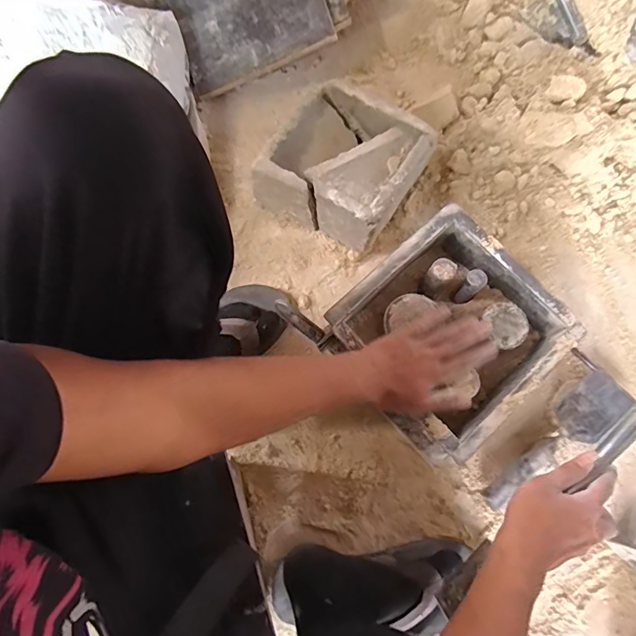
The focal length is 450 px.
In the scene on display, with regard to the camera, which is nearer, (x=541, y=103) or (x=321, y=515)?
(x=321, y=515)

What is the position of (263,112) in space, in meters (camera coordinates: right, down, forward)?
(-0.096, -0.359, 0.792)

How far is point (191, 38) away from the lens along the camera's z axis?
76.9 centimetres

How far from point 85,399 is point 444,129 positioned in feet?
2.299

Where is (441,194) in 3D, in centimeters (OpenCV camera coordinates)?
(20.2, -20.2, 74.7)

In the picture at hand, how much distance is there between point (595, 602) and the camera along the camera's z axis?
60.0 centimetres

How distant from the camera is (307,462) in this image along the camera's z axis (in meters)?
0.644

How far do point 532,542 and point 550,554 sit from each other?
23 millimetres

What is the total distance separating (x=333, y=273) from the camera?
706 mm

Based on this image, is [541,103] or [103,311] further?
[541,103]

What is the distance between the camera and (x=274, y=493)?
0.627 metres

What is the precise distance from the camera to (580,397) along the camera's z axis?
25.38 inches

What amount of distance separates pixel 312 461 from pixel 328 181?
15.70 inches

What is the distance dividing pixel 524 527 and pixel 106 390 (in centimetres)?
38.1

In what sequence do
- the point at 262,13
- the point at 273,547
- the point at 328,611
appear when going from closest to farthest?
1. the point at 328,611
2. the point at 273,547
3. the point at 262,13

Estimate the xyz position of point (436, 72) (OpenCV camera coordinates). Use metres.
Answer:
(0.210, -0.435, 0.807)

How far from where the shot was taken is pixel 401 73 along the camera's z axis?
0.807m

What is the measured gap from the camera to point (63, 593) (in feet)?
0.807

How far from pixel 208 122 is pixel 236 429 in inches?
24.94

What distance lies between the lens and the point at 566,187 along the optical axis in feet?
2.377

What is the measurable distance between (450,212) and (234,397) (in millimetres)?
409

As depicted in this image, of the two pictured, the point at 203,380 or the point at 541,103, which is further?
the point at 541,103

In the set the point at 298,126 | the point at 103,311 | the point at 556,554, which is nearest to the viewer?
the point at 103,311
